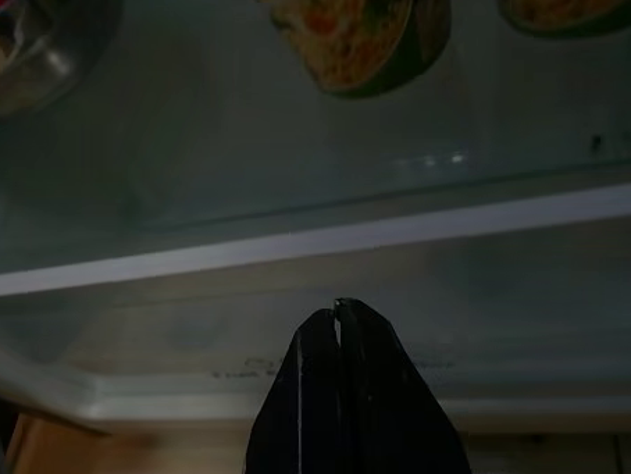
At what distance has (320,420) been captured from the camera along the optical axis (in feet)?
0.248

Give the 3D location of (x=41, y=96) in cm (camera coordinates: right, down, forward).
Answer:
(-18.5, -9.5, 36.8)

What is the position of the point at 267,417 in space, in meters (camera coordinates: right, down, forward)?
(-0.007, 0.025, 0.079)

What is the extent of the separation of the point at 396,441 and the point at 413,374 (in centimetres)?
1.4

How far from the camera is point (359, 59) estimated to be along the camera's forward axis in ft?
0.855

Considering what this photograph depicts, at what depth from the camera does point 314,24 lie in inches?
9.49

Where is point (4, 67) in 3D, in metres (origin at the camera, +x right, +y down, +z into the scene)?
(-0.193, -0.106, 0.339)

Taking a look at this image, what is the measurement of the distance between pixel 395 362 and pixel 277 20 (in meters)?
0.206

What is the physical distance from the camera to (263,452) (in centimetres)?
7.4

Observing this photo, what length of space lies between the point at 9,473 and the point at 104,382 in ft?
0.656

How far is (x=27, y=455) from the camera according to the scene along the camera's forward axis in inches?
27.42

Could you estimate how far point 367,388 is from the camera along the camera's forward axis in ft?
0.258

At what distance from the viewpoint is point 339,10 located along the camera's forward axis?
233mm

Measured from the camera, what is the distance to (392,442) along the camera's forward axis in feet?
0.234

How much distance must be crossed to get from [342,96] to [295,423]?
233mm

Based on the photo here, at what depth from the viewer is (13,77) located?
346 mm
